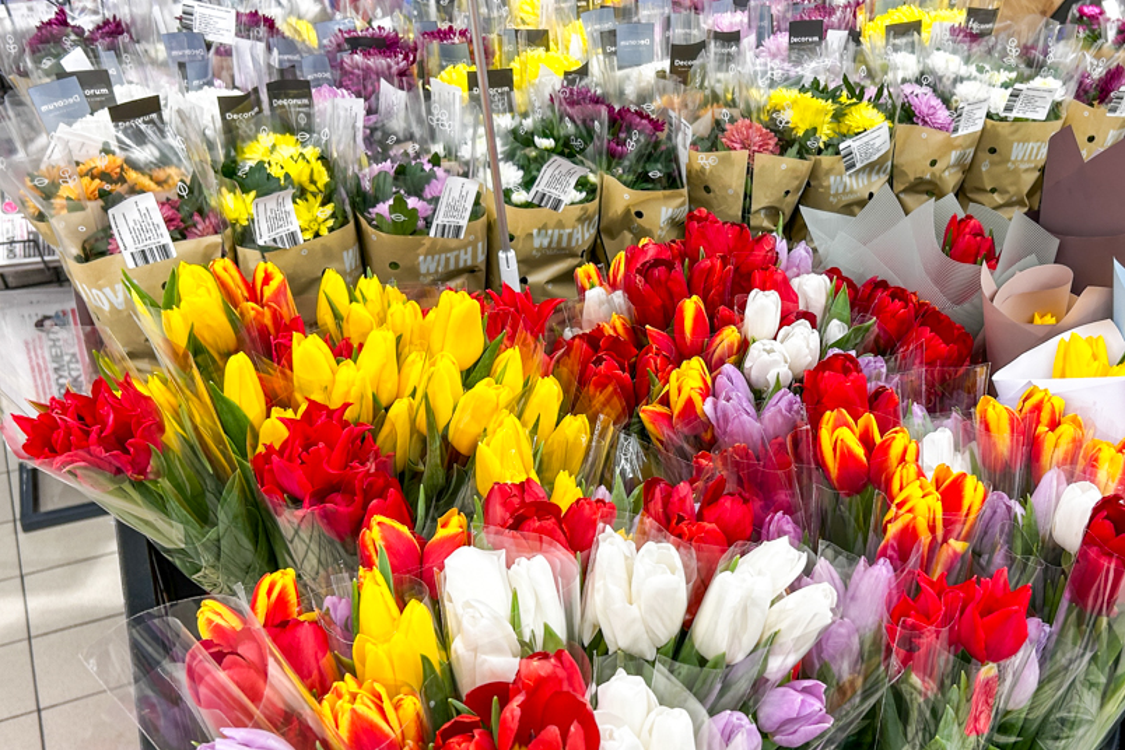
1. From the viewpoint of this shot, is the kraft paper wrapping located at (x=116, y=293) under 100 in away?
Yes.
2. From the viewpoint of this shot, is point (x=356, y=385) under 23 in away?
No.
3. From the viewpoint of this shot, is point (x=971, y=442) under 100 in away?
Yes.
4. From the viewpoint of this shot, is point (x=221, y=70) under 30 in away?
No.
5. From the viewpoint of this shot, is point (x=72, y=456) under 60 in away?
Yes.
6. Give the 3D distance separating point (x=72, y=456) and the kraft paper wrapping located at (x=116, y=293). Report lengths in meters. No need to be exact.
About 0.50 m, straight-line.
